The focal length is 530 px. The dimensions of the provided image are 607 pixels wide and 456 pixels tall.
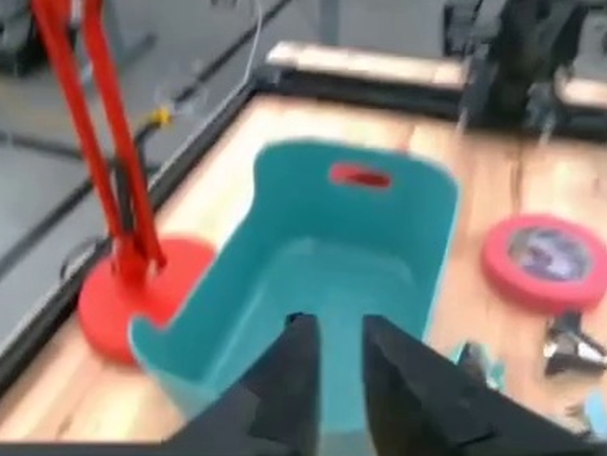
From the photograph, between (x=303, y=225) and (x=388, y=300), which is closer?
(x=388, y=300)

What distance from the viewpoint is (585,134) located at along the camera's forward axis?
70.5cm

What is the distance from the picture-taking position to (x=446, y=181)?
455 mm

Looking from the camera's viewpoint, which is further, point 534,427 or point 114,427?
point 114,427

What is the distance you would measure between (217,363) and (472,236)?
0.30 metres

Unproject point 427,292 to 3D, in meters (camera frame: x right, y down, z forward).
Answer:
(0.108, 0.057, 0.461)

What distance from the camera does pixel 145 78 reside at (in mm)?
2831

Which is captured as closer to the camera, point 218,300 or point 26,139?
point 218,300

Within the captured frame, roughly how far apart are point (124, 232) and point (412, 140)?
424 millimetres

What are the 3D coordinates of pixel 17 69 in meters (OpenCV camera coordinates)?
(-1.538, -0.850, 2.822)

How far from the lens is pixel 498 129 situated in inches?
28.50

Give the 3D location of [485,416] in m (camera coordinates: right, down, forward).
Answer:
(0.022, 0.023, 0.064)

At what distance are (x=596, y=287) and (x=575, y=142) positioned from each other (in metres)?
0.30

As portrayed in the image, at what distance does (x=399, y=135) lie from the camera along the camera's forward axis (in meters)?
0.72

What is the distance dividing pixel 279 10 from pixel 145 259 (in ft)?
10.78

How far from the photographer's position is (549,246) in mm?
526

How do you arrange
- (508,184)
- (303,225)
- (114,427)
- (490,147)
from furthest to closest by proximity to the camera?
(490,147)
(508,184)
(303,225)
(114,427)

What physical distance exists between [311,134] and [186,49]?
2612 millimetres

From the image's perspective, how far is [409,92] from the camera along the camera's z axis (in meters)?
0.80

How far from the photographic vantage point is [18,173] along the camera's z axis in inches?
86.61

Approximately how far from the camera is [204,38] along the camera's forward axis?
10.445 ft

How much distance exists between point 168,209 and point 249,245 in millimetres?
174

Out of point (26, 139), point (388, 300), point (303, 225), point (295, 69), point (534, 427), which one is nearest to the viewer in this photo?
point (534, 427)
